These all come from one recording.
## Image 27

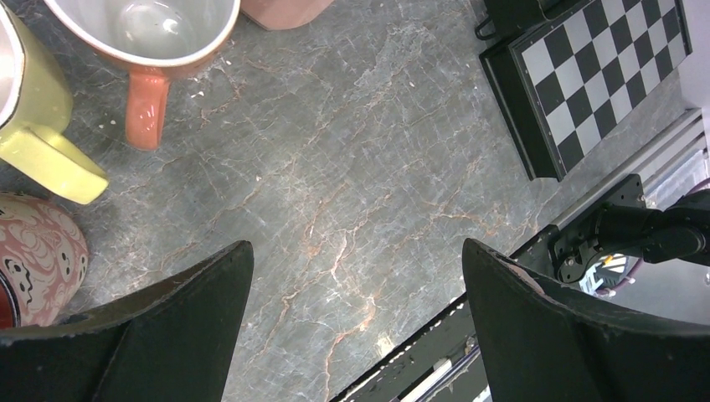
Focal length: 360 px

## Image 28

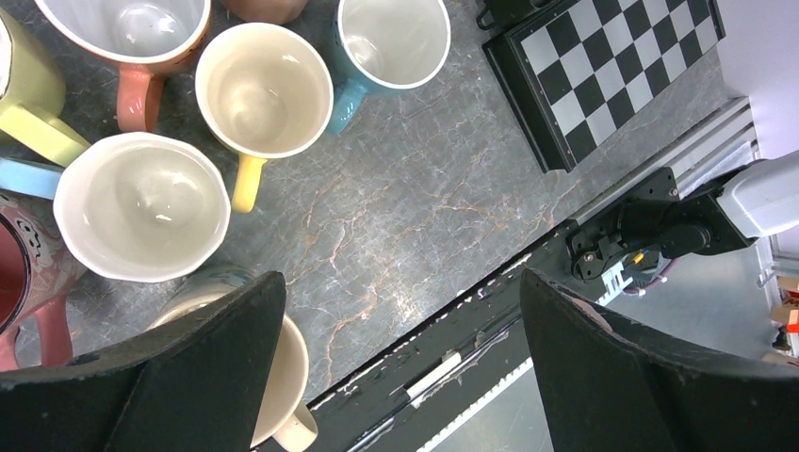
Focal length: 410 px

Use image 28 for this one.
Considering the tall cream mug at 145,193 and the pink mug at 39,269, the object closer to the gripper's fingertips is the pink mug.
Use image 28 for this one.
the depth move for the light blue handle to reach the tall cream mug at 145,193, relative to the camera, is farther
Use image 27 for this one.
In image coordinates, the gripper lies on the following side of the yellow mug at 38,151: right.
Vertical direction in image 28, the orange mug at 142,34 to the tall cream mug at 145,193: down.
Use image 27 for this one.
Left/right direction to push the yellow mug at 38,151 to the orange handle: right.
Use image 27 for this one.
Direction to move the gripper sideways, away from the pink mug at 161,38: right.
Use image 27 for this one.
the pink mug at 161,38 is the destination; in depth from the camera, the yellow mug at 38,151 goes farther
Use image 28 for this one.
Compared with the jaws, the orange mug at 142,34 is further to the left in the image.
